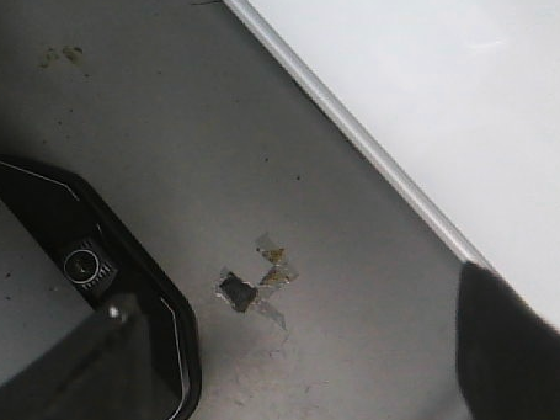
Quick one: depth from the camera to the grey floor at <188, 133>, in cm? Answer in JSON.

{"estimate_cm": 108.6}

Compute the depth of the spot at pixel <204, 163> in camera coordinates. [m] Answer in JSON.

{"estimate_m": 1.083}

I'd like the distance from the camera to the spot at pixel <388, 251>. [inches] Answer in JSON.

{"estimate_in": 42.5}

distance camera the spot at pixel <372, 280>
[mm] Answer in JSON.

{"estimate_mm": 1073}

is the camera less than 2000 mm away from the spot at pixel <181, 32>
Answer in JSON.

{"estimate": true}

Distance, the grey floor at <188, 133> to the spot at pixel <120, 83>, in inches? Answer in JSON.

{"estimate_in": 6.0}

